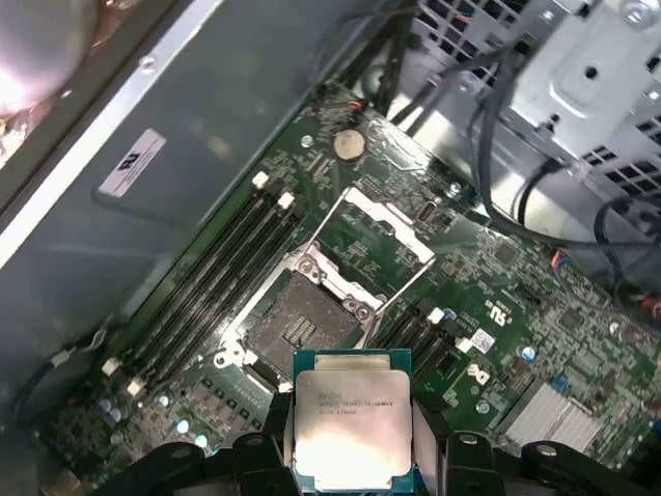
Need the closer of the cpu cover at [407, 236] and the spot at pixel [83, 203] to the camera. the spot at pixel [83, 203]
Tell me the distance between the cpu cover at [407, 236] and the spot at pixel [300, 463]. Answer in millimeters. 157 millimeters
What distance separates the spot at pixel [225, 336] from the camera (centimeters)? 26.3 centimeters
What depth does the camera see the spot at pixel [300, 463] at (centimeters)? 15.1 centimeters
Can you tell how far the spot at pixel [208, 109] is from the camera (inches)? 7.0 inches
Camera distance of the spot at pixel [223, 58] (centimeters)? 15.9 centimeters
